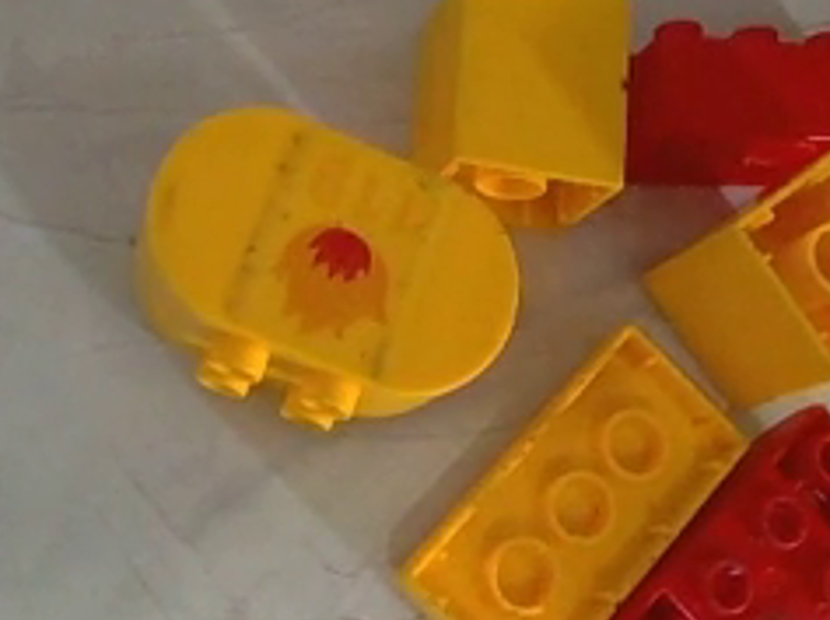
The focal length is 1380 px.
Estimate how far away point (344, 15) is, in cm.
27.1
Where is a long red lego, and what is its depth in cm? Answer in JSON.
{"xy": [737, 106], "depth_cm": 25.3}
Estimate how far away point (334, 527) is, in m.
0.243
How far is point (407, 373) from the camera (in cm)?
22.2
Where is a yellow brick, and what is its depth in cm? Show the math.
Position in the image: (558, 534)
Edge pixels: (508, 452), (645, 572)
Span in the image = √((645 - 508)² + (572 - 452)²) = 182 px
Physical span ≈ 3.3 cm
Depth = focal length · physical span / span in the image = 1380 · 3.3 / 182 = 25.0 cm
